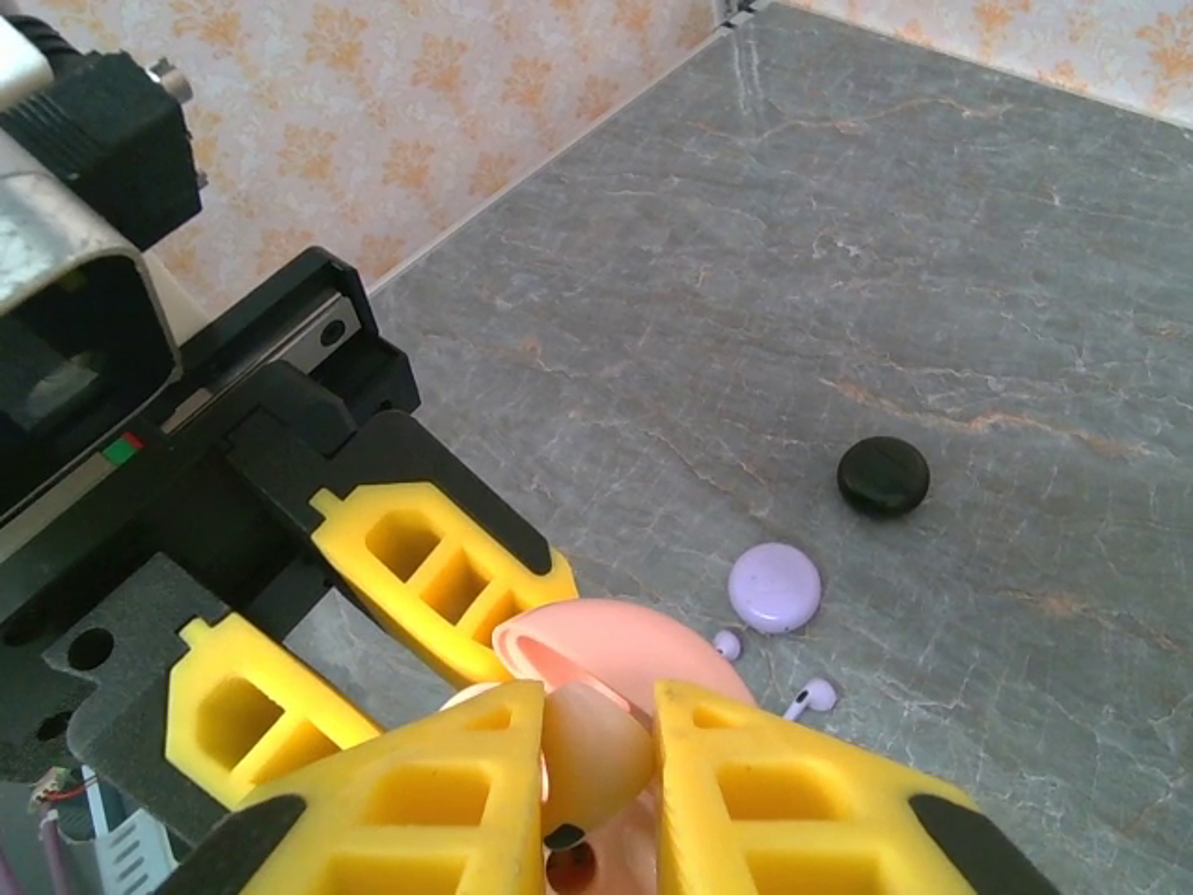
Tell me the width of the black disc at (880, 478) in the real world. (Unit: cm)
4.8 centimetres.
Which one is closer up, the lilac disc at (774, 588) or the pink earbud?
The pink earbud.
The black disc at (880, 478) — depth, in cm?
40.4 centimetres.
